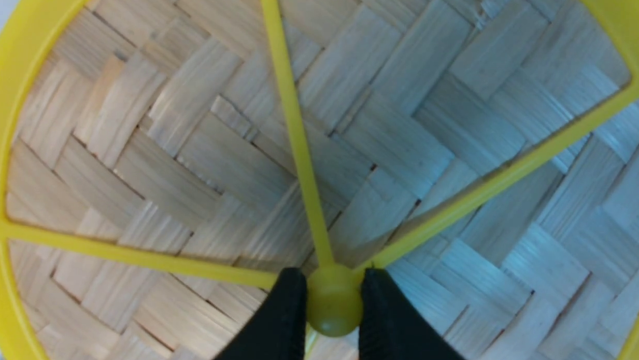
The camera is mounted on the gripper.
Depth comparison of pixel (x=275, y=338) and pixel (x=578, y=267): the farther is pixel (x=578, y=267).
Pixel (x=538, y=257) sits 12.6 centimetres from the camera.
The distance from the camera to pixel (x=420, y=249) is 12.3 centimetres.
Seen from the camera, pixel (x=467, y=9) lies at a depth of 11.7 centimetres.
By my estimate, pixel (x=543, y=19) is 11.8 centimetres from the camera.
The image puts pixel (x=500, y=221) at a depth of 12.4 centimetres.
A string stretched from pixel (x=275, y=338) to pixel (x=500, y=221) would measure 7.2 centimetres.
